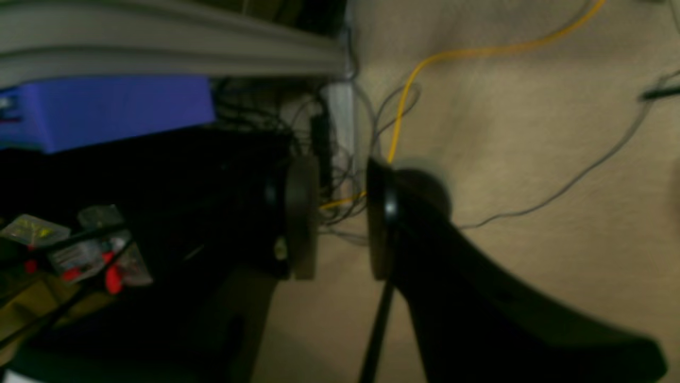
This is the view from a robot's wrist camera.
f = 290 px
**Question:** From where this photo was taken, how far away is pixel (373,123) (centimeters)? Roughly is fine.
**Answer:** Estimated at 64 centimeters.

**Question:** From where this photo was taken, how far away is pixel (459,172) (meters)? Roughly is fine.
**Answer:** Somewhere near 0.61 meters.

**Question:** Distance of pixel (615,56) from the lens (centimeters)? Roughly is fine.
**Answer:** About 47 centimeters.

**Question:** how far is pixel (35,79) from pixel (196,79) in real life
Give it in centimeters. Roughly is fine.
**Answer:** 10 centimeters or so.

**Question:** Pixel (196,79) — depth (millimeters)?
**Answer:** About 236 millimeters from the camera.

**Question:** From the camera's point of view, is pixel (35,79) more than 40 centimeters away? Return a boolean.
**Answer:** False

